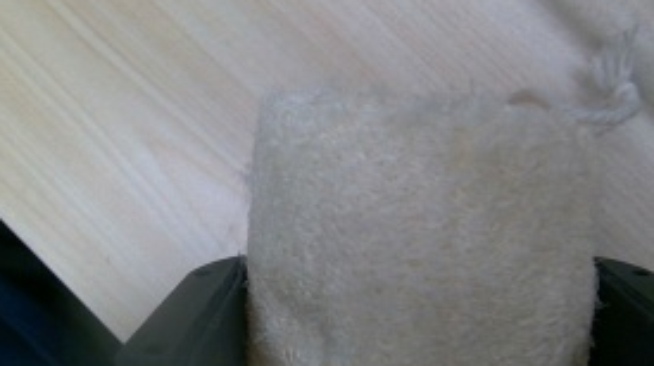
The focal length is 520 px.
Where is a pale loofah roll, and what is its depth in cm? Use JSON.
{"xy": [422, 274], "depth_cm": 7.7}
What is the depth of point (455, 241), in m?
0.076
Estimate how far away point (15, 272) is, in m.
0.287
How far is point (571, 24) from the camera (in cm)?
12.6
